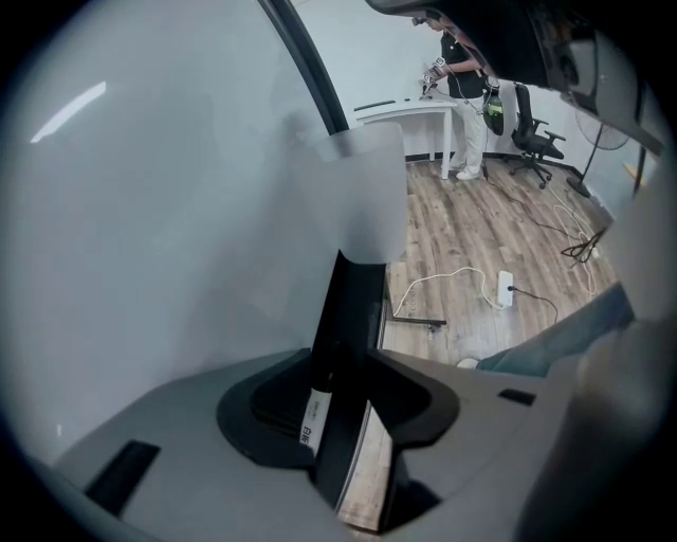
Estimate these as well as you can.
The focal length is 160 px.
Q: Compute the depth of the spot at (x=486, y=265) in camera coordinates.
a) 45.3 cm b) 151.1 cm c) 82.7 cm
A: c) 82.7 cm
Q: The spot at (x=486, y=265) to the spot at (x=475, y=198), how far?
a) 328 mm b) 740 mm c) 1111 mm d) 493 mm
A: b) 740 mm
